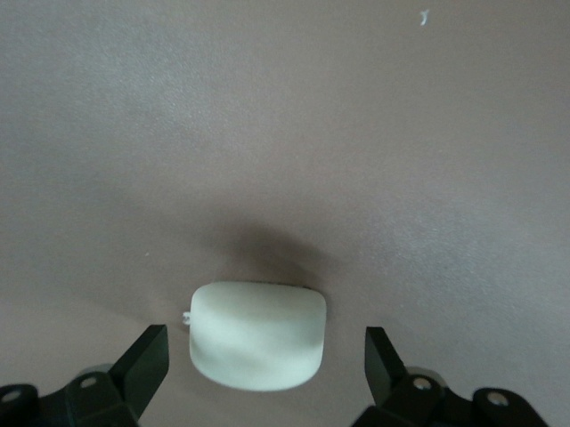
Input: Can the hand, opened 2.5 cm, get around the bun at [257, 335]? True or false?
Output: False.
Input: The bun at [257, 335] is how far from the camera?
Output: 145 mm.
